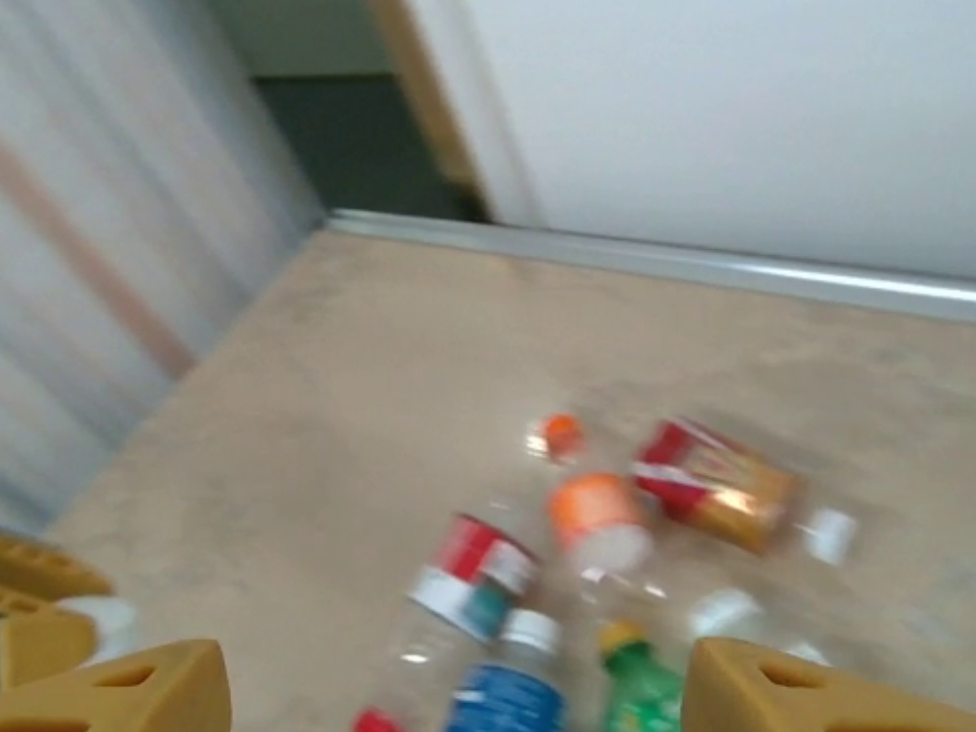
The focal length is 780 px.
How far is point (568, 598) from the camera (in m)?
0.521
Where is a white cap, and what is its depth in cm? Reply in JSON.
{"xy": [527, 626], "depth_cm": 47.4}
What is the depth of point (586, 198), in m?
0.820
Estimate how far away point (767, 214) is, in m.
0.699
